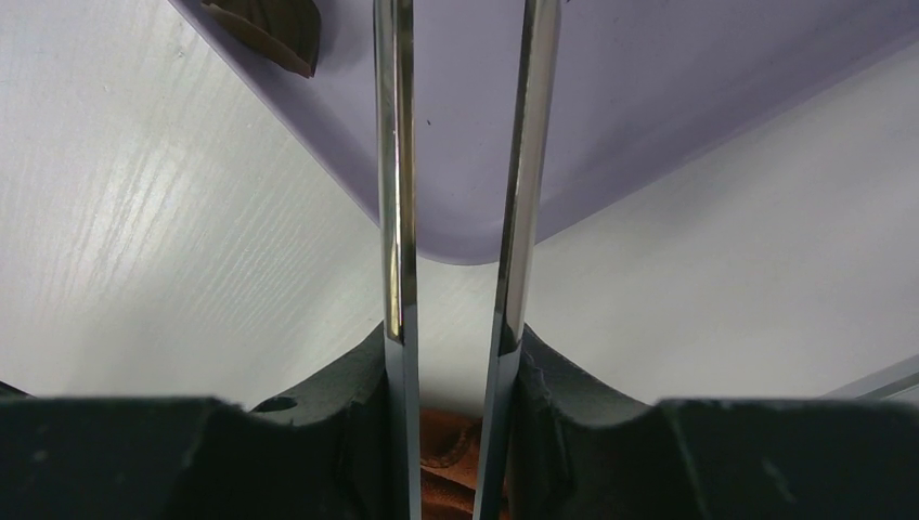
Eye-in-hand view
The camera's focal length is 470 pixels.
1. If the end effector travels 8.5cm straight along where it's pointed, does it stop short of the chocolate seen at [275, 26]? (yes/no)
No.
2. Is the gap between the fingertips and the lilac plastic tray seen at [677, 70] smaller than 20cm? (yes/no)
Yes.
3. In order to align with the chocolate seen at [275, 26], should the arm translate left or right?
Left.
